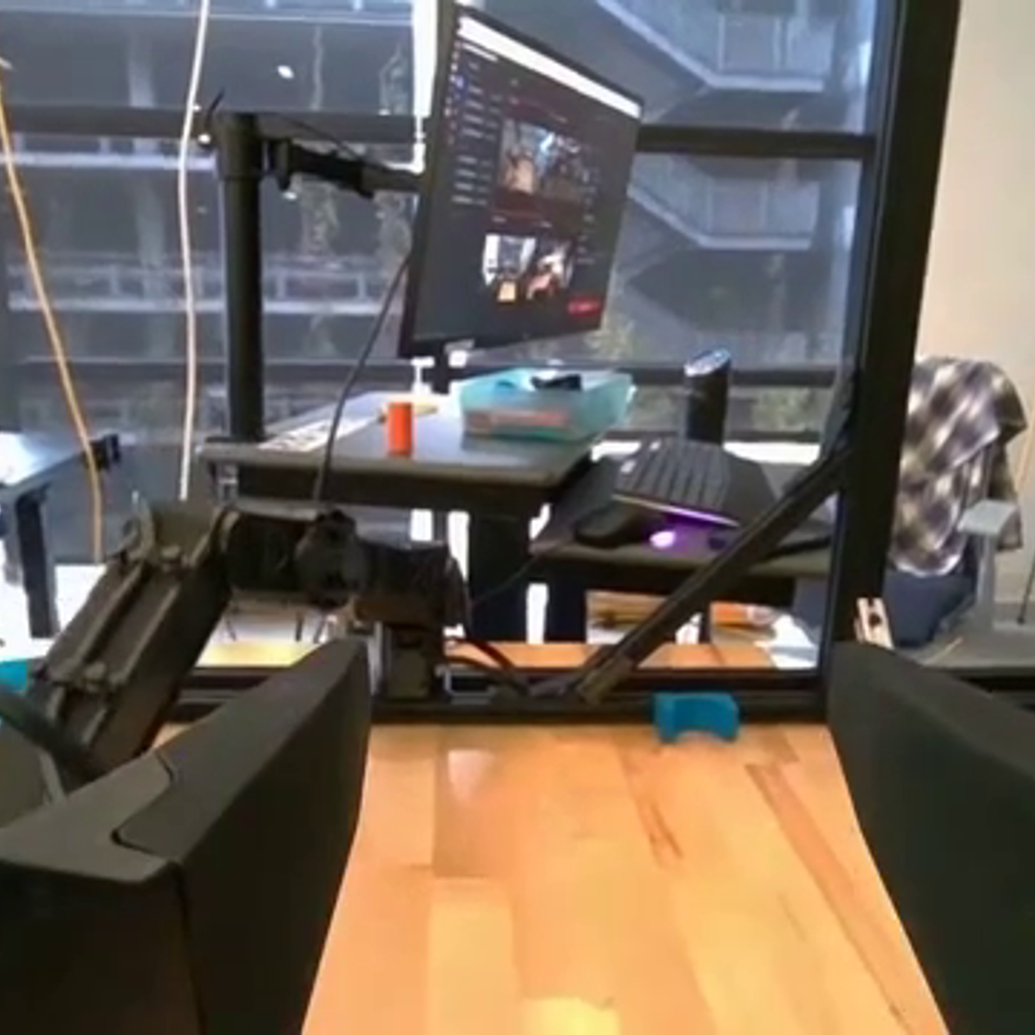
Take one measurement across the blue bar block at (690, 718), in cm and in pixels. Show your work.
Actual span ≈ 6.7 cm
Opposite edges: (654, 718), (737, 718)
Span in pixels = 737 − 654 = 83 px
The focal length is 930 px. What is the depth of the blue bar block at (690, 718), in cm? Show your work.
Distance from the camera = focal length × actual span ÷ span in pixels = 930 × 6.7 ÷ 83 = 75.1 cm
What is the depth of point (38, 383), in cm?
336.5
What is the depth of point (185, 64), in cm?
314.6
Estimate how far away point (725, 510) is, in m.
1.15
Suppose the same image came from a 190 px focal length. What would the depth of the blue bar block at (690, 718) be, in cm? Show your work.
Distance from the camera = focal length × actual span ÷ span in pixels = 190 × 6.7 ÷ 83 = 15.3 cm
